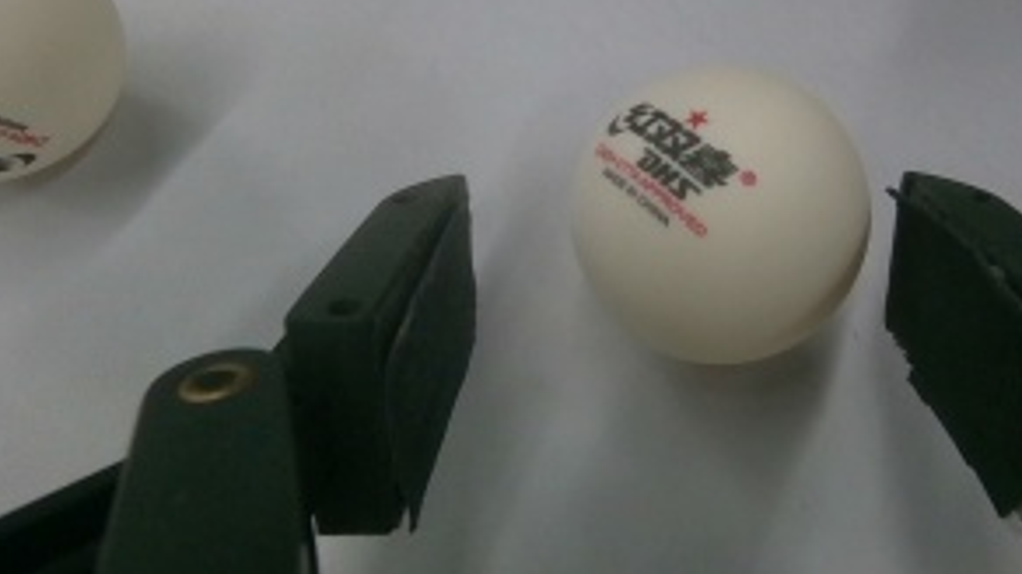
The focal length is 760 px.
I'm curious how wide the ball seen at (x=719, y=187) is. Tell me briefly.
0.037 meters wide.
